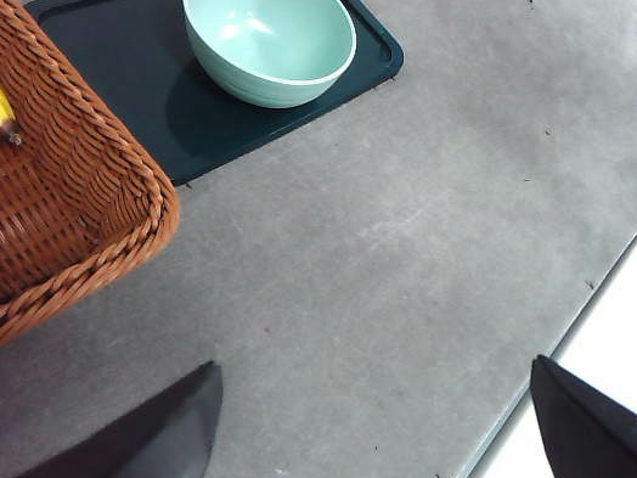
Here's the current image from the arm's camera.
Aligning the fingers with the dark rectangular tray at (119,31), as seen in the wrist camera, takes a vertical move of 7.3 cm up.
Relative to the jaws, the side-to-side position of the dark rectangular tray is 18.7 cm to the left.
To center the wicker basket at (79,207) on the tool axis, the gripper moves 17.2 cm to the left and 2.2 cm down.
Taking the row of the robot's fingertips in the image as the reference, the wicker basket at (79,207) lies above it.
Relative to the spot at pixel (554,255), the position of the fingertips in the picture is lower.
